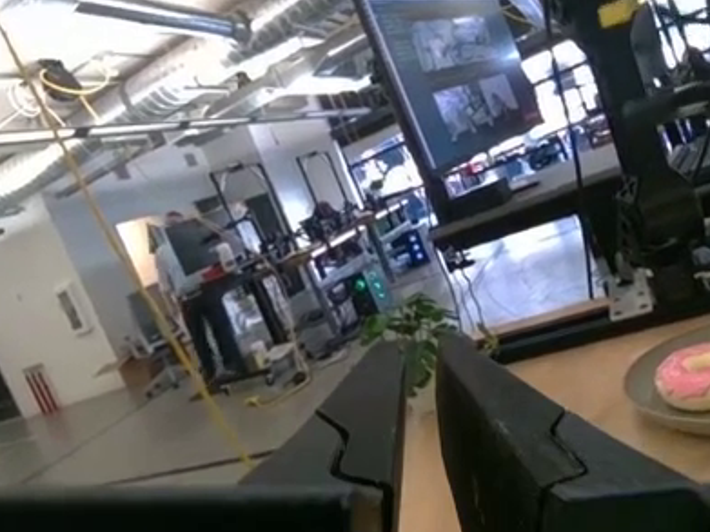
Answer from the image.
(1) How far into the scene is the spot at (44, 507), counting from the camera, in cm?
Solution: 3.5
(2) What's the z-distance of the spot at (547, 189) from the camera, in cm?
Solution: 119.7
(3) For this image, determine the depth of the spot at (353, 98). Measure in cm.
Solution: 556.4
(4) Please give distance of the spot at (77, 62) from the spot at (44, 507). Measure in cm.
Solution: 504.1
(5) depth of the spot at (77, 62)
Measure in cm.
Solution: 436.6
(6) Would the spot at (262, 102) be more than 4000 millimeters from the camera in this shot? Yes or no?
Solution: Yes.
